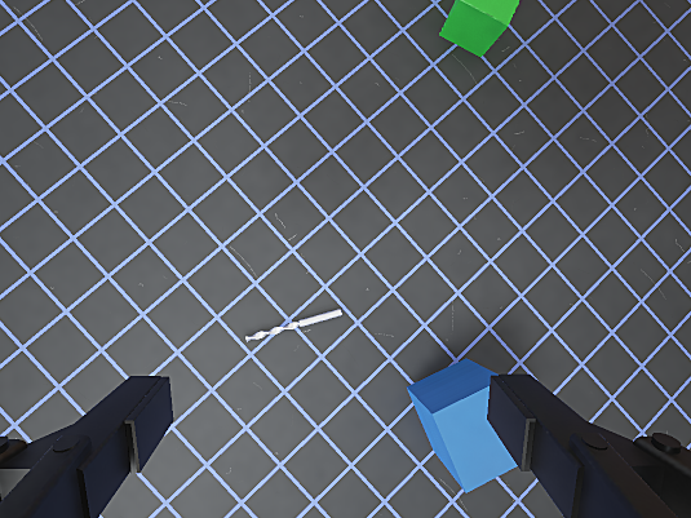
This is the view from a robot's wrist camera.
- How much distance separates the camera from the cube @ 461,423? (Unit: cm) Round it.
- 18 cm
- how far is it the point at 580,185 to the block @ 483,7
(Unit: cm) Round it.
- 13 cm
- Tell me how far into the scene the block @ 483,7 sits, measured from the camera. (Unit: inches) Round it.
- 8 in
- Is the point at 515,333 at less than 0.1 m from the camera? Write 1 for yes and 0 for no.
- 0
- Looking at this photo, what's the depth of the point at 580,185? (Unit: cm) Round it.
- 24 cm
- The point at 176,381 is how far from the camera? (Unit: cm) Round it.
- 20 cm
